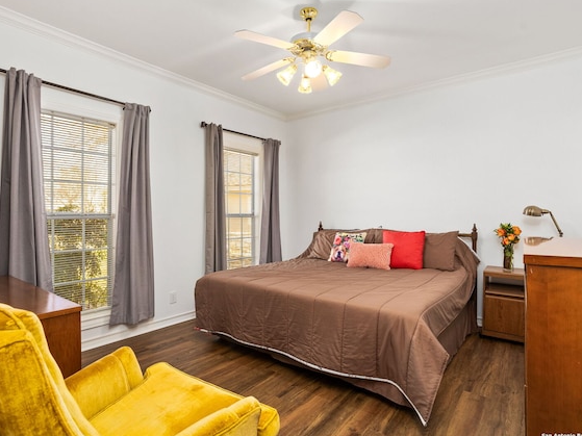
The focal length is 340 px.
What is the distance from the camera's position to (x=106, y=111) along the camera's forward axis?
3.17 metres

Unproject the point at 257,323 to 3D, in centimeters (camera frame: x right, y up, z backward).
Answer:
(-26, -82, -265)

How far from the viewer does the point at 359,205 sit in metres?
4.40

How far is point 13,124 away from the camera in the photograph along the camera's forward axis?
2532mm

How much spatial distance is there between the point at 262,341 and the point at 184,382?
4.20 feet

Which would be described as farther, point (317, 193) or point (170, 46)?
point (317, 193)

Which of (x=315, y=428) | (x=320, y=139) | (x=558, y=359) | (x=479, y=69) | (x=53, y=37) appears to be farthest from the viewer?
(x=320, y=139)

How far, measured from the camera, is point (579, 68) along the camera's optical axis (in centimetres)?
304

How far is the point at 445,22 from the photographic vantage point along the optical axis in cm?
258

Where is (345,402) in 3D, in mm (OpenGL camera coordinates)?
(337, -1145, -2114)

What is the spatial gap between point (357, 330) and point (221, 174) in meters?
2.59

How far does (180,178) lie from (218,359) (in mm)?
1950

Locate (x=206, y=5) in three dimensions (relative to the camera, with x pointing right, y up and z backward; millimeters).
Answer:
(-602, 1518, -2444)

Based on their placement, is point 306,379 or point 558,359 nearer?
point 558,359

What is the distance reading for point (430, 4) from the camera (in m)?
2.37

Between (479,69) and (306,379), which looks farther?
(479,69)

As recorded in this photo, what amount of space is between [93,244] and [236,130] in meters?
2.14

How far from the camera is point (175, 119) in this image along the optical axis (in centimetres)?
369

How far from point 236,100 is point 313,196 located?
64.6 inches

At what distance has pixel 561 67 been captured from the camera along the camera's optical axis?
3110mm

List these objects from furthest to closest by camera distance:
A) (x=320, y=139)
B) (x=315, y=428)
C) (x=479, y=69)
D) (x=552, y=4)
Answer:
(x=320, y=139) > (x=479, y=69) > (x=552, y=4) > (x=315, y=428)

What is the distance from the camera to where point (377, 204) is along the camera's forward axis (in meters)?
4.24

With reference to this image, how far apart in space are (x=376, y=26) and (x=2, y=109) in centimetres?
288
